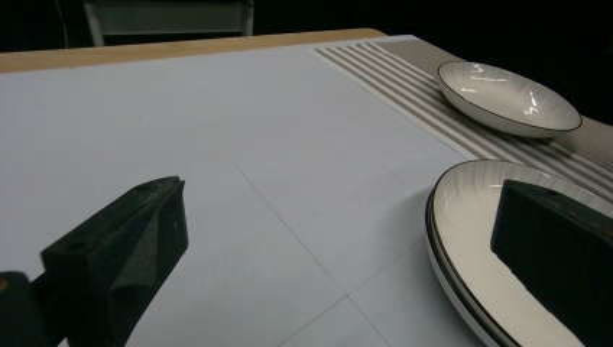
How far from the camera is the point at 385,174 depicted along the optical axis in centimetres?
35.6

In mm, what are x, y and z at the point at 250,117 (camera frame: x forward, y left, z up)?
(401, 71, 71)

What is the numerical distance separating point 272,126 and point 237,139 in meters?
0.051

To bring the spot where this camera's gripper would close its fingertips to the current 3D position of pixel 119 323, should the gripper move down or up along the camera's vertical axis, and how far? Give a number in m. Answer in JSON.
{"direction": "down", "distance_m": 0.022}

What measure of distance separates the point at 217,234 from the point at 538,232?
231 millimetres

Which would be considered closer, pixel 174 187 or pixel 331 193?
pixel 174 187

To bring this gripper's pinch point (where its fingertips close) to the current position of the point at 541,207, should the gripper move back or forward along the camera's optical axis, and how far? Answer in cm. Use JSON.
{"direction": "back", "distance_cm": 4.0}

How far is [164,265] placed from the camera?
0.074m

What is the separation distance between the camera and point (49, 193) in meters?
0.245

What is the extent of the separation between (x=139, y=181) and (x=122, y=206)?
0.244m

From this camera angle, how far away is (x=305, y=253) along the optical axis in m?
0.264

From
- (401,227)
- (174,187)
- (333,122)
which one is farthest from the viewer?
(333,122)

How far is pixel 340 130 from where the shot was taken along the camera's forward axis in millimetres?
409

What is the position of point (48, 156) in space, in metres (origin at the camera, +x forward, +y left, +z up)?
(0.273, 0.226, 0.015)

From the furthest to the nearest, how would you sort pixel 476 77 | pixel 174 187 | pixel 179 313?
pixel 476 77 > pixel 179 313 > pixel 174 187

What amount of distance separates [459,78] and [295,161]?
403 mm

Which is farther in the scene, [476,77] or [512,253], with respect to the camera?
[476,77]

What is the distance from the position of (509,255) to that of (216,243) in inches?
8.56

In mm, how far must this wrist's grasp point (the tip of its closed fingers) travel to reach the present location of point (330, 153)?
257

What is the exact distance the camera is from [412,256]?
0.277 m

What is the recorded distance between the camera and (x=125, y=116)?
352mm

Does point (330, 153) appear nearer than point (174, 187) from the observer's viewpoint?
No

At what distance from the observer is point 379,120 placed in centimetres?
44.8

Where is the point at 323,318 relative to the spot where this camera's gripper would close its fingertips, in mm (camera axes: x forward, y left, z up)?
(111, -2, -97)

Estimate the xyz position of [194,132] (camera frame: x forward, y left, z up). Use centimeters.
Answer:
(35.8, 12.8, 4.7)

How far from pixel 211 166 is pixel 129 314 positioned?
26.7cm

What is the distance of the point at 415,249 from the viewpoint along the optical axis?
28.4 centimetres
